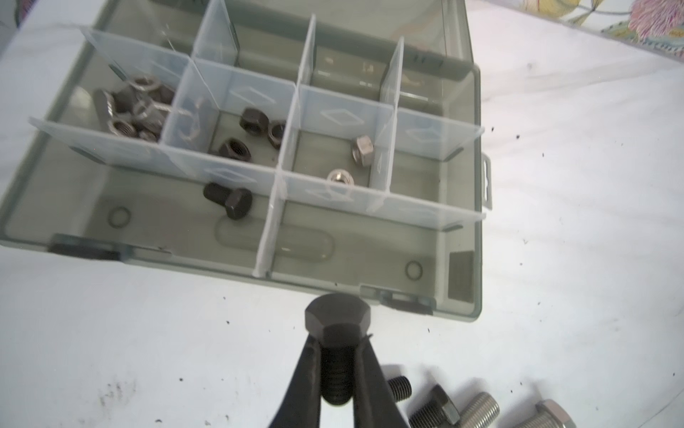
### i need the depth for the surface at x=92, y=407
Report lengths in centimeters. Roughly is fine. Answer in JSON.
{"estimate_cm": 16}

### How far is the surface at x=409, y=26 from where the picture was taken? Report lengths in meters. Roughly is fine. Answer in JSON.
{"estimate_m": 0.27}

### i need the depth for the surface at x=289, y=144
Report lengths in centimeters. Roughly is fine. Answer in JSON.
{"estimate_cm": 17}

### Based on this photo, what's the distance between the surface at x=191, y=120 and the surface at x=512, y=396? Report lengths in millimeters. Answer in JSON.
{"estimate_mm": 323}

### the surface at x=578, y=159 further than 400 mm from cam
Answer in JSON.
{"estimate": false}

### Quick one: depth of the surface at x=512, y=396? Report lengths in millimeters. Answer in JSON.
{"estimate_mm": 197}

